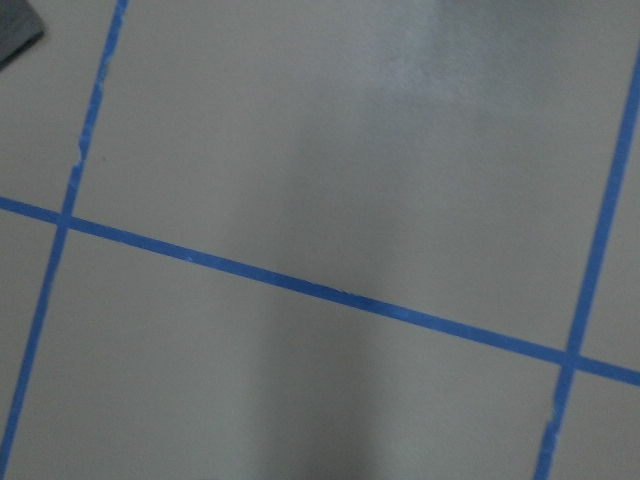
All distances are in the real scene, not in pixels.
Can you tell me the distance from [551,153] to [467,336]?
0.148 m

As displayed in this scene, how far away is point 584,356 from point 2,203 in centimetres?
47.5

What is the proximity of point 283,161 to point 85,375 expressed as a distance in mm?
236

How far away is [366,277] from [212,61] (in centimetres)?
21.2

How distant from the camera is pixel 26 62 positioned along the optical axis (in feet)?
1.284

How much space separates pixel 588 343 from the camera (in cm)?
33.2

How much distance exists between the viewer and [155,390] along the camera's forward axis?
368mm

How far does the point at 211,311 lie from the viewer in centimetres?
36.5

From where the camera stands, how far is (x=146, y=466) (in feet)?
1.205

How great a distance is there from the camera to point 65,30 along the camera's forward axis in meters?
0.388

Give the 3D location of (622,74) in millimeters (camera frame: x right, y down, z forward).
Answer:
(219, -119, 335)

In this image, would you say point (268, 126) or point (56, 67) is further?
point (56, 67)

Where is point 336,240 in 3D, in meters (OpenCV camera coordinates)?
(0.012, 0.002, 0.355)

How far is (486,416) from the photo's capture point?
1.113ft

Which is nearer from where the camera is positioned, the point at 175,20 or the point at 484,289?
the point at 484,289

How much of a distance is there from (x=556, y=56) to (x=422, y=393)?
0.269 metres

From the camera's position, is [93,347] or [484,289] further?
[93,347]

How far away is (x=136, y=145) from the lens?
37.6 centimetres

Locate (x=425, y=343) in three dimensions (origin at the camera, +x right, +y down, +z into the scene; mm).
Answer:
(78, 78, 346)

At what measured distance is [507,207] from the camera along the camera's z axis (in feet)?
1.120

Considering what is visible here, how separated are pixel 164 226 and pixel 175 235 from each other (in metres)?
0.012
